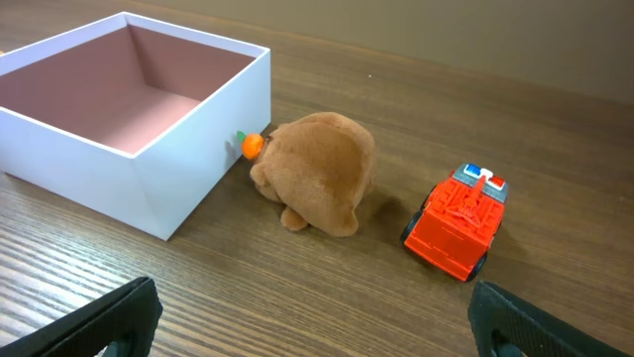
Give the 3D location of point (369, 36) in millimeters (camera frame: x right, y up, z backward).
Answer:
(99, 249, -566)

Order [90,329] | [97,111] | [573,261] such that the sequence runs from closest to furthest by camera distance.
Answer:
[90,329] < [573,261] < [97,111]

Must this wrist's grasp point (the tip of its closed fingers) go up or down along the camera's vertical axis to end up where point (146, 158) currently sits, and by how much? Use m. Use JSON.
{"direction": "up", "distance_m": 0.047}

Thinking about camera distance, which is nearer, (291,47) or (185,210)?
(185,210)

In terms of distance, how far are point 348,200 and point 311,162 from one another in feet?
0.138

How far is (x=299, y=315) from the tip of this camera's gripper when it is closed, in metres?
0.148

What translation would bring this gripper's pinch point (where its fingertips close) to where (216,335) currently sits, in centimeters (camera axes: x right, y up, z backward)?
(-6.5, -7.1, -11.8)

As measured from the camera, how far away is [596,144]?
42.0 centimetres

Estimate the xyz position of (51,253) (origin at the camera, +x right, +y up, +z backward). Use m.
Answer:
(-0.202, -0.058, -0.244)

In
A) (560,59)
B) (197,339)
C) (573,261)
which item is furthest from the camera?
(560,59)

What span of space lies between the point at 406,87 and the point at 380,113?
0.297ft

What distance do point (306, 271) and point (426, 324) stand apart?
3.77 inches

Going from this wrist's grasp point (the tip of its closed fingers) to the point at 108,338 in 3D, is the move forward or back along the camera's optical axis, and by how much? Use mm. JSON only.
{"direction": "back", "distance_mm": 22}

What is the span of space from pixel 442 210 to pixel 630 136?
1.375ft

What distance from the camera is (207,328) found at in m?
0.216

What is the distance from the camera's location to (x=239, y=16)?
613mm

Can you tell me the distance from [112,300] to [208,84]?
0.346 meters

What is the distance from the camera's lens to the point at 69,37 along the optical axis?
0.313 m

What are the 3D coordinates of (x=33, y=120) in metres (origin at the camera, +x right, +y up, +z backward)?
(-0.186, 0.038, -0.210)

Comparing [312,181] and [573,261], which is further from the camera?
[573,261]

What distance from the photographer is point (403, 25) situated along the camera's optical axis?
0.538 m

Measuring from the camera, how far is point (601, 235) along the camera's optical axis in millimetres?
306

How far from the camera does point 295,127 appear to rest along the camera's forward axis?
0.820ft

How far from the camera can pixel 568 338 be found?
2.43 inches

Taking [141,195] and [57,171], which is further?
[57,171]

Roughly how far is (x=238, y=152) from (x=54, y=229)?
6.49 inches

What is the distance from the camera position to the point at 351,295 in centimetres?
24.2
